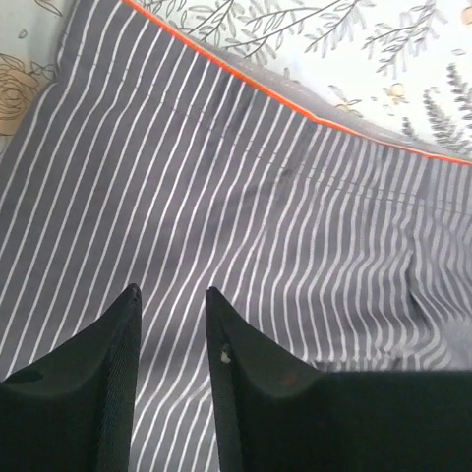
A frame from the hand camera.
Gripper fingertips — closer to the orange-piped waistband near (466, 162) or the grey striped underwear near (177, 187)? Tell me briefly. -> The closer one is the grey striped underwear.
